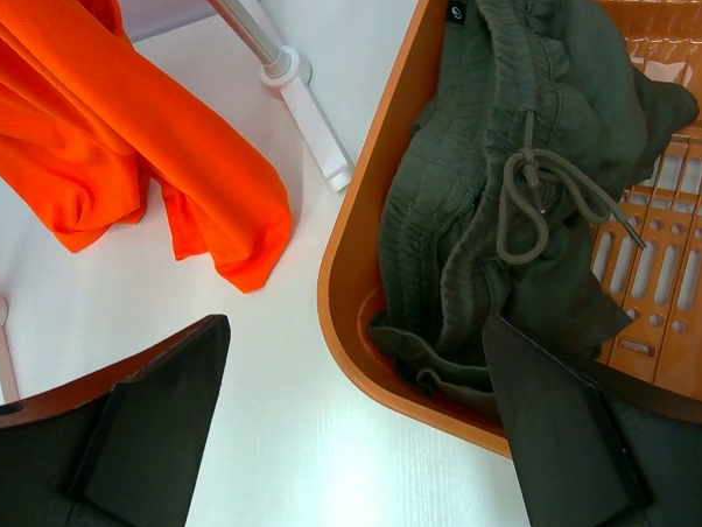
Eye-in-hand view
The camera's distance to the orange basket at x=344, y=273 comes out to 30.2 centimetres.
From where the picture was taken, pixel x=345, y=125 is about 51.7 centimetres away.
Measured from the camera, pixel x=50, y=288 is 61.2 centimetres away.
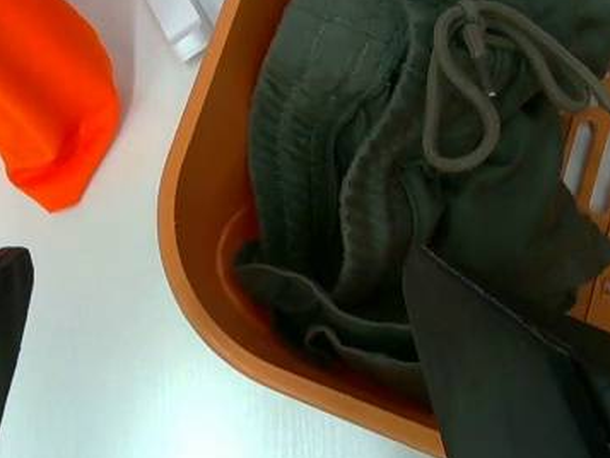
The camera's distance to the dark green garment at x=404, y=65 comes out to 26.5 centimetres.
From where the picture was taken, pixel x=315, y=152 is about 31.0 centimetres away.
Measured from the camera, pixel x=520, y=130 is 32.1 centimetres away.
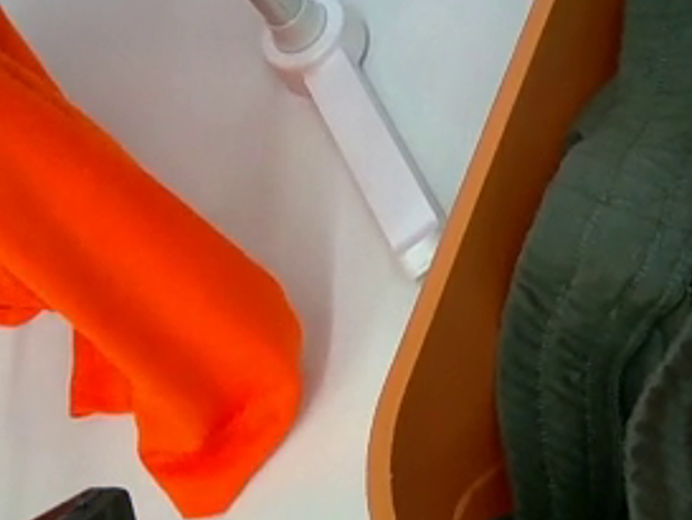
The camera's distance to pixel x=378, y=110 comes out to 56.3 centimetres.
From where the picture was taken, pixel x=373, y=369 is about 51.0 centimetres away.
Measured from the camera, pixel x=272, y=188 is 59.3 centimetres away.
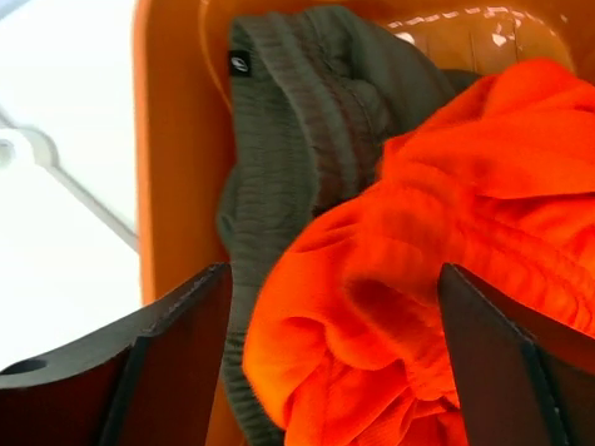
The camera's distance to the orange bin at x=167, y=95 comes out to 27.5 centimetres.
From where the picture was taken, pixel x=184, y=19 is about 28.6 centimetres away.
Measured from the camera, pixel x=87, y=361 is 8.1 centimetres away.
